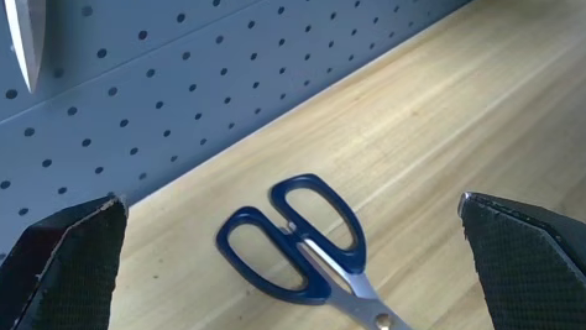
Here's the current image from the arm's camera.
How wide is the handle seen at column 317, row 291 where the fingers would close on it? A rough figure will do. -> 0.04 m
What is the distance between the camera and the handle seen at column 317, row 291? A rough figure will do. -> 0.27 m
